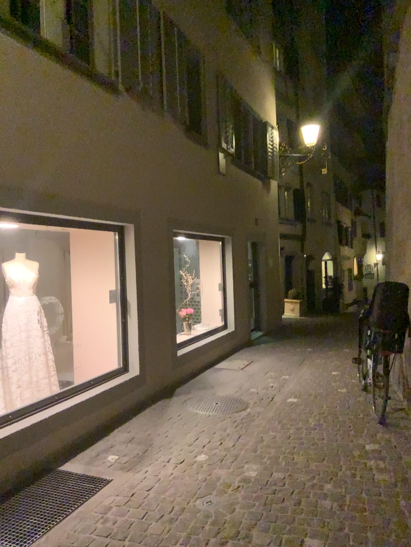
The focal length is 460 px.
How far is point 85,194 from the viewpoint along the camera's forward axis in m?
4.32

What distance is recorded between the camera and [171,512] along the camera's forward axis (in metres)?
2.91

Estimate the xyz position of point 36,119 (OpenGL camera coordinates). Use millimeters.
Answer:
(-1368, 1204, -3709)

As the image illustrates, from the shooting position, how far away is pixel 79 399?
4.18 m

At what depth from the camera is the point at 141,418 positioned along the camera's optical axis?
4.60 meters

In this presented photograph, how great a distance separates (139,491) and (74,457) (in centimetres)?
84

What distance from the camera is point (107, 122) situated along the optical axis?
4688 millimetres

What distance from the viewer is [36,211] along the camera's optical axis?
371 cm

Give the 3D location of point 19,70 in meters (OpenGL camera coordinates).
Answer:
(-1.43, 1.53, -3.53)

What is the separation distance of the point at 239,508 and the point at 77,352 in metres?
2.35

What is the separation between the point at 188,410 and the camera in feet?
15.9

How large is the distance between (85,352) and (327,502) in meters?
2.73

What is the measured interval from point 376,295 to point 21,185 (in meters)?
3.20

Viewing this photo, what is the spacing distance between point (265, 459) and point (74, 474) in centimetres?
147

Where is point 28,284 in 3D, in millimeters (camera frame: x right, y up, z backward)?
(-1815, -171, -4684)

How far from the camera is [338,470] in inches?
130

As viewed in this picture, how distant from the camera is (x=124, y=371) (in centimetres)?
497

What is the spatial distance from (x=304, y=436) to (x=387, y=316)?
131 cm
